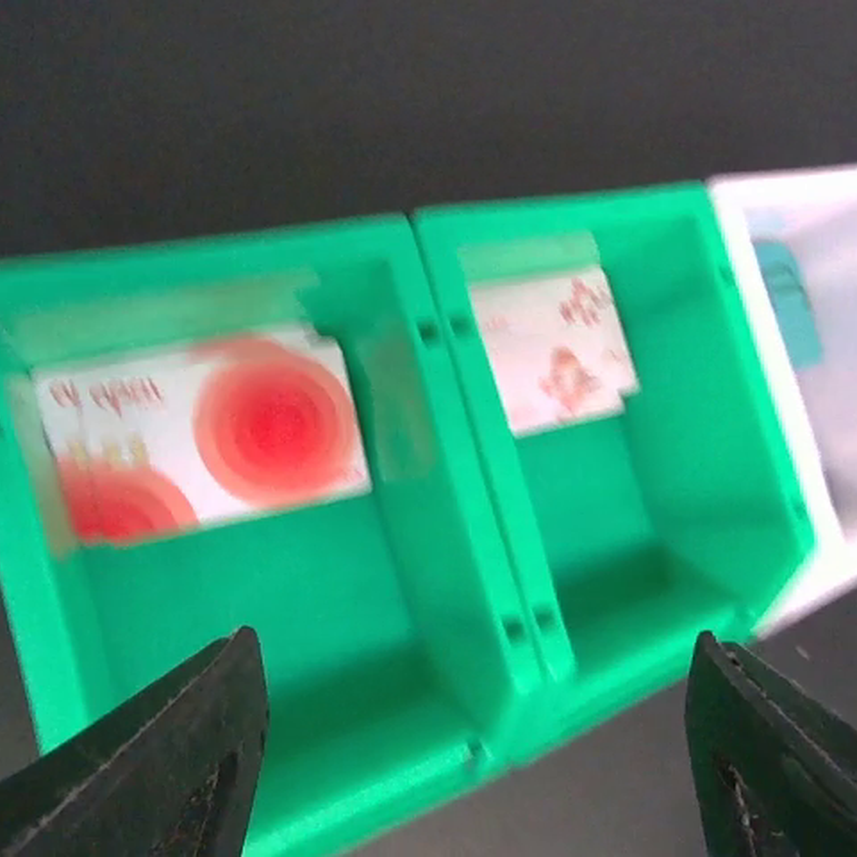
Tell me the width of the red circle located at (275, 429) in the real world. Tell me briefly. About 0.053 meters, judging by the image.
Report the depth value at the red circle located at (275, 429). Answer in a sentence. It's roughly 0.238 meters from the lens.
